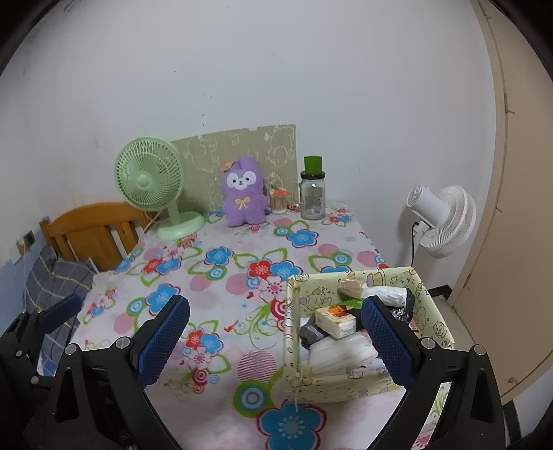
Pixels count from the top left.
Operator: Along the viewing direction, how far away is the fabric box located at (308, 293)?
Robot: Around 29.7 cm.
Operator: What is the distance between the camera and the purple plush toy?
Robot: 62.0 cm from the camera.
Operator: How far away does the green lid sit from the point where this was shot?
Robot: Close to 56.5 cm.
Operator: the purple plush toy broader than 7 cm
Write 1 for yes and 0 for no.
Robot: 1
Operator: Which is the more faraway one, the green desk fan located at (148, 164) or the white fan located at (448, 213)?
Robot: The white fan is farther.
